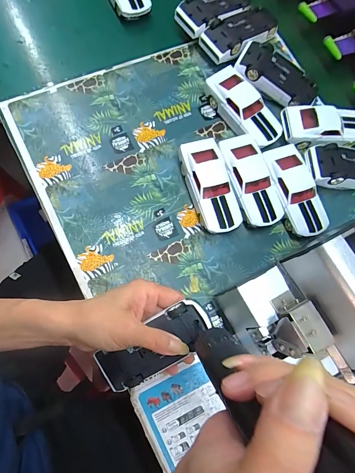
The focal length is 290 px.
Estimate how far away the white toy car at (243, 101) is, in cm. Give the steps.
Opposite edges: (214, 73), (273, 143)
Actual size ≈ 13.2 cm
Size in pixels = √((273 - 214)² + (143 - 73)²) = 92 px
Distance = focal length × actual size / size in pixels = 290 × 13.2 / 92 = 41.6 cm
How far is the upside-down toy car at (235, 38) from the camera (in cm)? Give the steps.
Opposite edges: (205, 52), (271, 14)
Actual size ≈ 11.8 cm
Size in pixels = √((271 - 205)² + (52 - 14)²) = 76 px
Distance = focal length × actual size / size in pixels = 290 × 11.8 / 76 = 45.0 cm
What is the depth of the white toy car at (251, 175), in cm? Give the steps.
Opposite edges: (235, 136), (268, 226)
Actual size ≈ 13.1 cm
Size in pixels = √((268 - 235)² + (226 - 136)²) = 96 px
Distance = focal length × actual size / size in pixels = 290 × 13.1 / 96 = 39.6 cm
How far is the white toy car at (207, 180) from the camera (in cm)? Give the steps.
Opposite edges: (194, 141), (224, 232)
Actual size ≈ 12.9 cm
Size in pixels = √((224 - 194)² + (232 - 141)²) = 96 px
Distance = focal length × actual size / size in pixels = 290 × 12.9 / 96 = 39.0 cm
